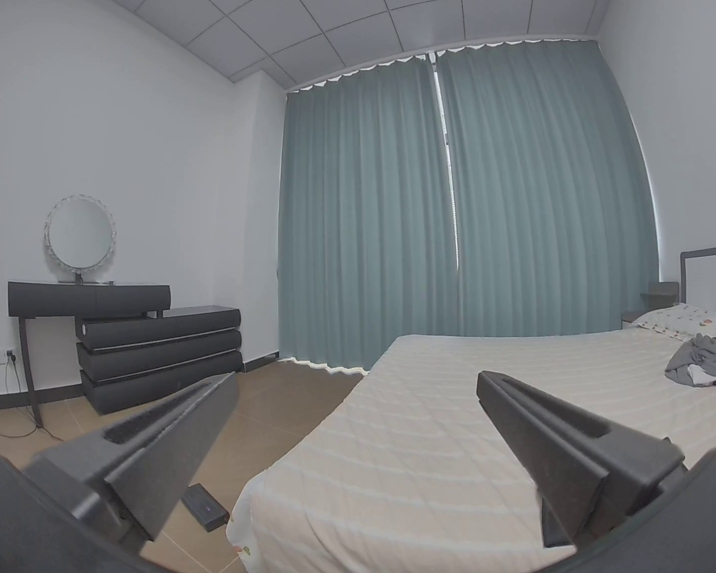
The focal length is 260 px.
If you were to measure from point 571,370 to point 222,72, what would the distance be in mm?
3535

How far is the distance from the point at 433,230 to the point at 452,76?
1.423 m

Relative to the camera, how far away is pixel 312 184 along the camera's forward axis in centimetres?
232.4

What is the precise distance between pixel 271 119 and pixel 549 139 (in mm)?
2569

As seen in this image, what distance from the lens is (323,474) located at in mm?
461

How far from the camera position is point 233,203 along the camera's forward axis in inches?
83.28

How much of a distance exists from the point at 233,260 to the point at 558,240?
2.599m

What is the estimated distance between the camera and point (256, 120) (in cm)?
206.9

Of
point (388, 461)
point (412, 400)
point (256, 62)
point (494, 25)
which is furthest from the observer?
point (256, 62)

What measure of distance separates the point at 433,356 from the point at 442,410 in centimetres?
55.6

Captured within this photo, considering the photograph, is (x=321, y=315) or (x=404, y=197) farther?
(x=321, y=315)

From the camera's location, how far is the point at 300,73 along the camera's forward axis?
211.7 centimetres

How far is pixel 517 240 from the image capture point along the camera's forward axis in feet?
5.602

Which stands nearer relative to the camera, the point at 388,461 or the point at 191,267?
the point at 388,461

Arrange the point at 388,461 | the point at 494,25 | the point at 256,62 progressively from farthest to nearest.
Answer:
1. the point at 256,62
2. the point at 494,25
3. the point at 388,461

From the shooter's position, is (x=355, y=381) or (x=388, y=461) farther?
(x=355, y=381)

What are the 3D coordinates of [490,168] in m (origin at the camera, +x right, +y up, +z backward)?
(1.023, 0.876, -1.738)

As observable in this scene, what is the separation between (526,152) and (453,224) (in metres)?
0.829

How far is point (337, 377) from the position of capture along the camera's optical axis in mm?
2143

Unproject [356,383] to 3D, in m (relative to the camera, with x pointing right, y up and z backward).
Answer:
(-0.014, -0.765, -2.018)

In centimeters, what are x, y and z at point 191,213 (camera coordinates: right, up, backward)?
(-144.2, 59.0, -194.9)

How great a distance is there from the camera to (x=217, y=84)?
193.7 cm

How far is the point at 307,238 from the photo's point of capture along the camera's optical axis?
2.360 meters
